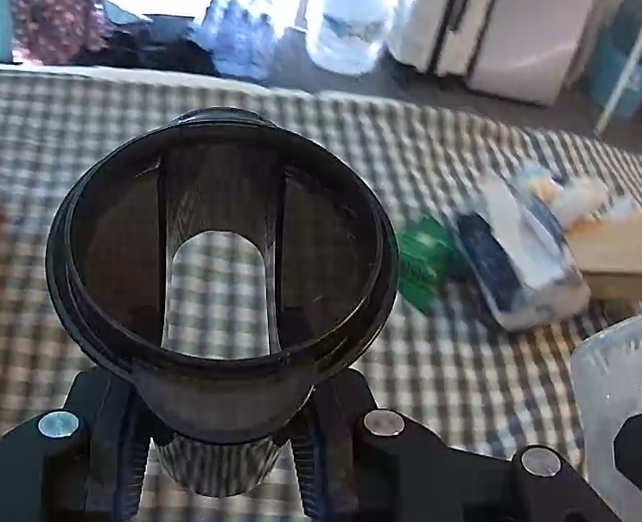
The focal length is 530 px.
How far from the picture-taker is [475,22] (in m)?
1.57

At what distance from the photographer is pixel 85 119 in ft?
1.39

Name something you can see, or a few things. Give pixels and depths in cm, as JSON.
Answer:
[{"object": "tan box", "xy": [622, 259], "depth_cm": 38.6}, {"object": "blue-and-white packet", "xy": [523, 264], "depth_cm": 36.2}]

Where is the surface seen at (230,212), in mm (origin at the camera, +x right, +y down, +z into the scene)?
(-19, -10, 110)

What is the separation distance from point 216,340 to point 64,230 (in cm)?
26.1

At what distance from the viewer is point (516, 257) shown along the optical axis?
1.205 feet

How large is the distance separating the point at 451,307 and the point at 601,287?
0.13 m

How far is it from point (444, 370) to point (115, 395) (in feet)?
1.01

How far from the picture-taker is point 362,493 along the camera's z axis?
77 mm

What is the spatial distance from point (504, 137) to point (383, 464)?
0.51 m

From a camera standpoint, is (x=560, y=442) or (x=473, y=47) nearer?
(x=560, y=442)

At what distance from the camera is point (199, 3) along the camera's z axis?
1.77m

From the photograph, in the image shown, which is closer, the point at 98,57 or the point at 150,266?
the point at 150,266

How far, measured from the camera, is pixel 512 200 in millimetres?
400

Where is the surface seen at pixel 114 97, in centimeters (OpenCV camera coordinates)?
(-18.6, -14.8, 44.0)

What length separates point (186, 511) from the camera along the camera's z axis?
0.880ft

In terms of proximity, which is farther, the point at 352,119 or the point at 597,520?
the point at 352,119

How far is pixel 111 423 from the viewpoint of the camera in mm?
81
